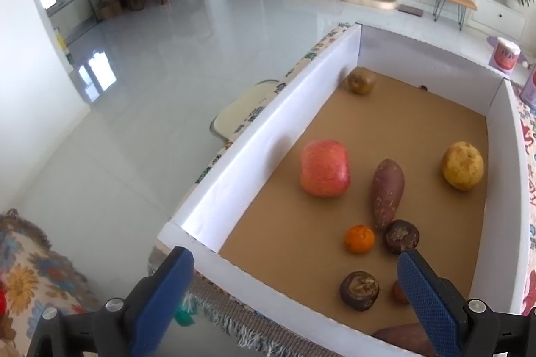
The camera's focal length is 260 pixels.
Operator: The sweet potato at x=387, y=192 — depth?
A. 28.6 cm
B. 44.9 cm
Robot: A
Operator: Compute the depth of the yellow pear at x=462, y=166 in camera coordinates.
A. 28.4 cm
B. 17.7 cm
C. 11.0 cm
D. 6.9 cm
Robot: A
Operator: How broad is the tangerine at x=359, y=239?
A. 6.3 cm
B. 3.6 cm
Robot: B
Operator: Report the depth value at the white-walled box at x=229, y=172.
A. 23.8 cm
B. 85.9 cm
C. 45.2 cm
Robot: A
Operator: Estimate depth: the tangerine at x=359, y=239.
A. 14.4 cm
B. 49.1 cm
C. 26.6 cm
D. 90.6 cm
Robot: C
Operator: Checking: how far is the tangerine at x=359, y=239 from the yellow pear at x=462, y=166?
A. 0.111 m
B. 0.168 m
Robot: B
